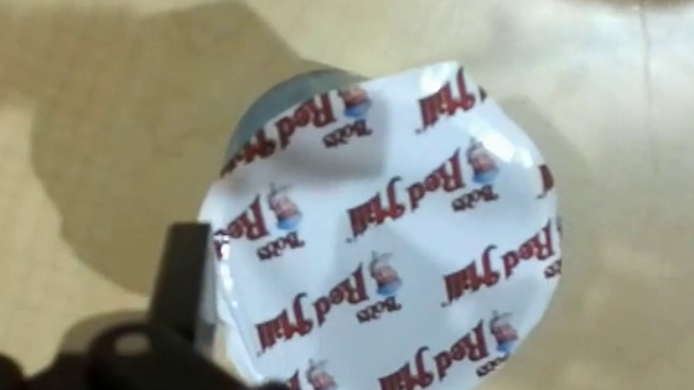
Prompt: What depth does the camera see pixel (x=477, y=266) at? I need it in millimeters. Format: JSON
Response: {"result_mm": 243}

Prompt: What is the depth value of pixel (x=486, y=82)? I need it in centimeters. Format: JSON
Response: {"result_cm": 31.5}

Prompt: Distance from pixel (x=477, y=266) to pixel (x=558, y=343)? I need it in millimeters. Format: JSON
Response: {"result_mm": 125}

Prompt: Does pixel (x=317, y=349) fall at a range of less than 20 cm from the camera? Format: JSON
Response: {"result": false}

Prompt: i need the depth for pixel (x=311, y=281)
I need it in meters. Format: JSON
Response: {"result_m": 0.234}

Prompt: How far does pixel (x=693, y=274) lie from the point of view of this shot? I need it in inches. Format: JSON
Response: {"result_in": 14.0}

